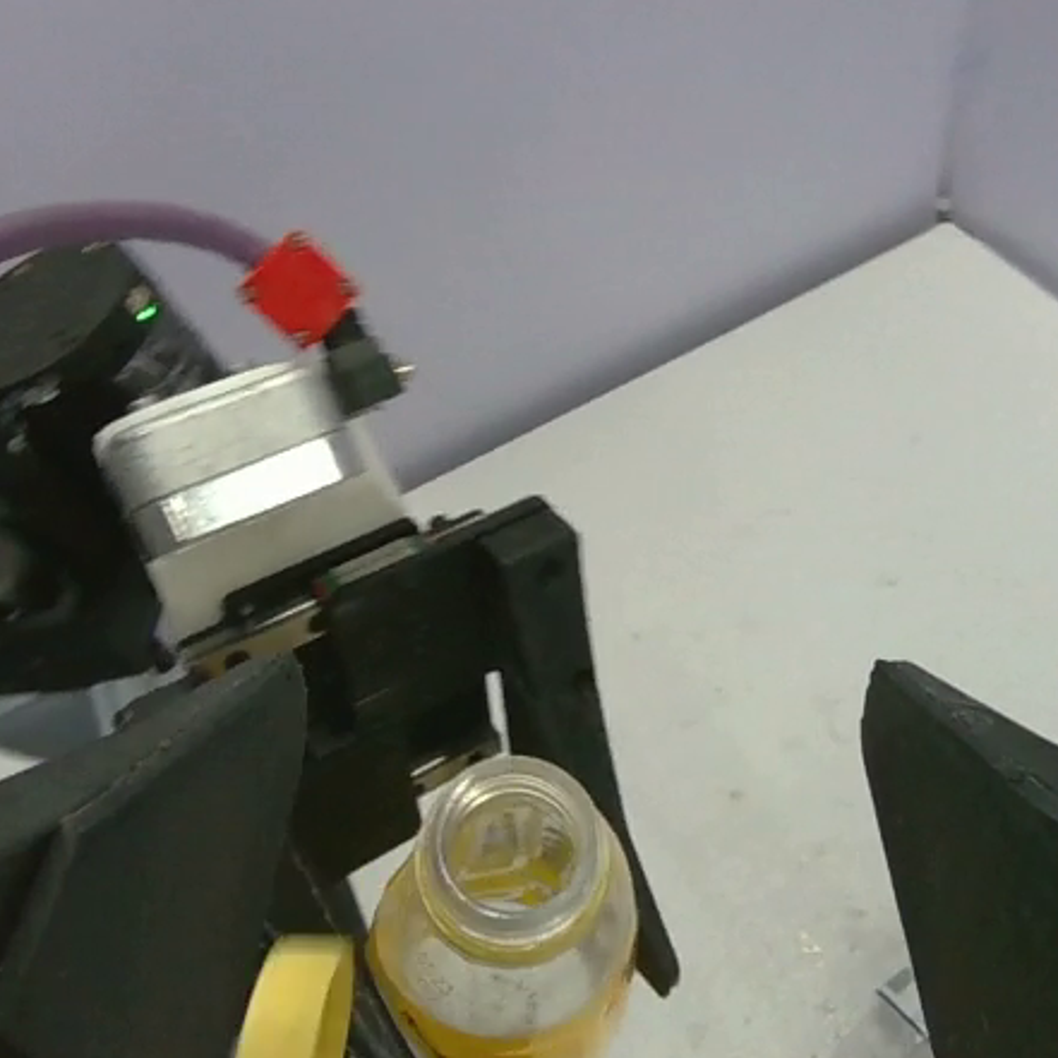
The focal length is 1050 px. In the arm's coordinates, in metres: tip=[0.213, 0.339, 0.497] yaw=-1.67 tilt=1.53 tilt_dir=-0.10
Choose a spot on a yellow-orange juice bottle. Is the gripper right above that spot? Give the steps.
Yellow-orange juice bottle: at (507, 915)
Going straight down, the gripper lands: below the picture
Error right in the picture: about -0.023 m
Error up in the picture: about -0.016 m, after correcting for the viewing angle (in raw pixels, the point is above the landing spot)
Picture right, in the arm's axes = (cos(yaw), sin(yaw)) = (cos(-1.67), sin(-1.67)) = (-0.099, -0.995)
Picture up, in the arm's axes = (-sin(yaw), cos(yaw)) = (0.995, -0.099)
Move = error right * picture right + error up * picture up = -0.023 * (-0.099, -0.995) + (-0.016) * (0.995, -0.099) = (-0.014, 0.024) m
Target = tip + move = (0.213, 0.339) + (-0.014, 0.024) = (0.199, 0.363) m
Length of the move = sqrt((-0.014)^2 + 0.024^2) = 0.028 m
Lined up (within 0.02 m)? 0.028 >= 0.02, so no
